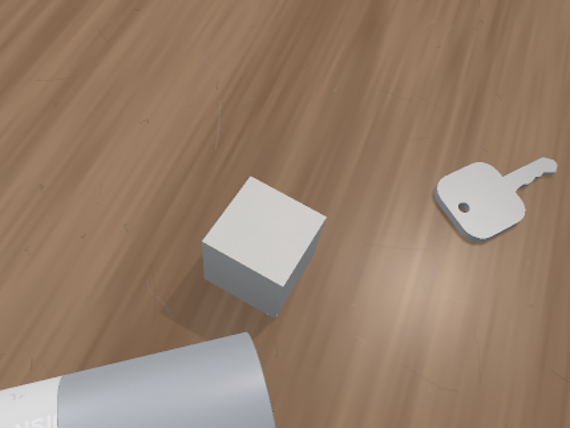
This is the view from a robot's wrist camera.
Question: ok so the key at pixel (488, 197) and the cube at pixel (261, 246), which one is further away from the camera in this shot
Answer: The key is further.

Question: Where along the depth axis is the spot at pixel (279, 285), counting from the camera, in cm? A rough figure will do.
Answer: Maybe 14 cm.

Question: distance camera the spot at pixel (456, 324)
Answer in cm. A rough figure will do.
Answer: I'd say 17 cm.

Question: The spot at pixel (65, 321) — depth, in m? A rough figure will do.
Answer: Estimated at 0.16 m.

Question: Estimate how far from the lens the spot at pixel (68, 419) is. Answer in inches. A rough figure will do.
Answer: About 5 in.

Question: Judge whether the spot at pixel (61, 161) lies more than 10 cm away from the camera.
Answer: Yes.

